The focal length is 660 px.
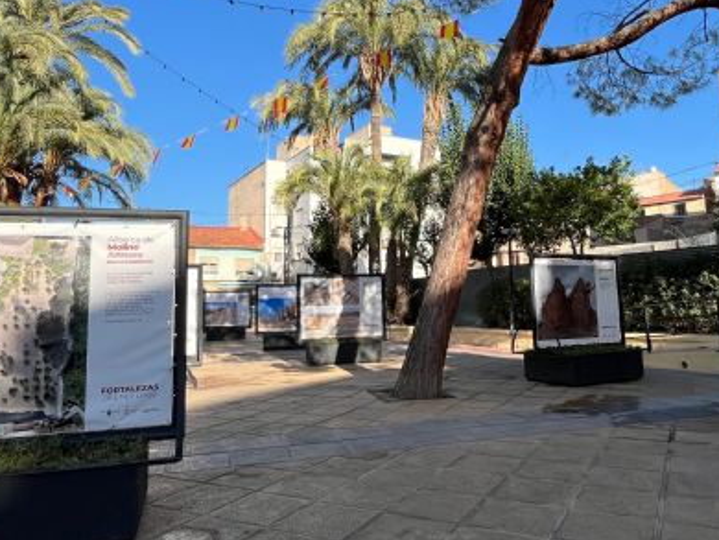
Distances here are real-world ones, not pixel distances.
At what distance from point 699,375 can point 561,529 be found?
772 centimetres

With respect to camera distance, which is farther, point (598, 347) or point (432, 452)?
point (598, 347)

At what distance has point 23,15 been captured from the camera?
18.2m

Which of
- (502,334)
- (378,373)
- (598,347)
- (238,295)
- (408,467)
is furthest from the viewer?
(238,295)

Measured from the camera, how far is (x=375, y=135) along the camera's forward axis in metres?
23.3

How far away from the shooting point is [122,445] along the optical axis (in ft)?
12.1

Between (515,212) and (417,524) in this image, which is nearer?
(417,524)

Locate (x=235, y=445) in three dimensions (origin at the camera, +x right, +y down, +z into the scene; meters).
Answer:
(-1.09, 1.53, 6.05)

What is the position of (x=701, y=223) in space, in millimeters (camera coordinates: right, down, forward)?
(16319, -2206, 30961)

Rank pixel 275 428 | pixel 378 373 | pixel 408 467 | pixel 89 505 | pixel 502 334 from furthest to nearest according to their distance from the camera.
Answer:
pixel 502 334
pixel 378 373
pixel 275 428
pixel 408 467
pixel 89 505

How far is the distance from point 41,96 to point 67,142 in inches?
60.8

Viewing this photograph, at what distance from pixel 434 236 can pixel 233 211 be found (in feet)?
163

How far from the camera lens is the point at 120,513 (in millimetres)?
3528

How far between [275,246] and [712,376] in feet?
164

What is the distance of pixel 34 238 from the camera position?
3.66m

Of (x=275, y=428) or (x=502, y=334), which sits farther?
(x=502, y=334)

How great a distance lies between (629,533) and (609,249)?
23.4 meters

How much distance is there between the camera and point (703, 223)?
3068cm

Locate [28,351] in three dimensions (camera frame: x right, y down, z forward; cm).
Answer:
(-175, 42, 364)

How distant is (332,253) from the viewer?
86.4ft

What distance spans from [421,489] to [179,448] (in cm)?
155

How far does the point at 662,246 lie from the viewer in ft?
84.5

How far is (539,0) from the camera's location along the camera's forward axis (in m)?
7.89
